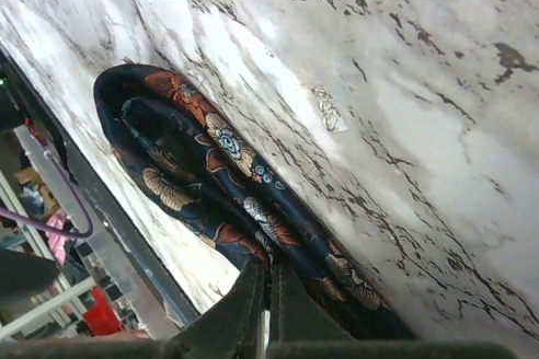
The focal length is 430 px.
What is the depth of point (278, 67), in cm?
10.2
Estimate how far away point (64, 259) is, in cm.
208.3
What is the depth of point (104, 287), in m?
0.920
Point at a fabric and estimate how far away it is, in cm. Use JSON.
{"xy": [175, 146], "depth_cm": 15.2}
